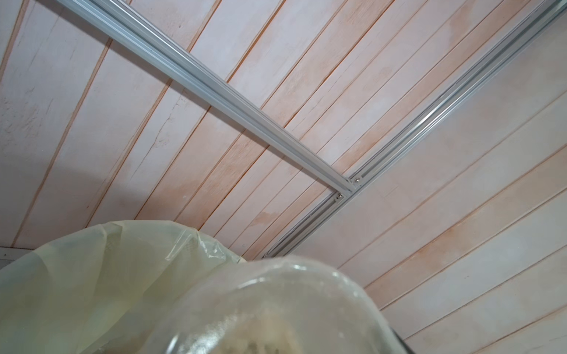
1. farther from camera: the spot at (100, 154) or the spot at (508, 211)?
spot at (508, 211)
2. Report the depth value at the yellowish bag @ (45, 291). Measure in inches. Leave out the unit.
5.7
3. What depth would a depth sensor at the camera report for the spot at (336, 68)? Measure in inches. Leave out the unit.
17.4
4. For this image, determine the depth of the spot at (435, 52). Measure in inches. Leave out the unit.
20.0
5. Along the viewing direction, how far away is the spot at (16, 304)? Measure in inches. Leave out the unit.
5.0
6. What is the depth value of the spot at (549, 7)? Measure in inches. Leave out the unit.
20.8
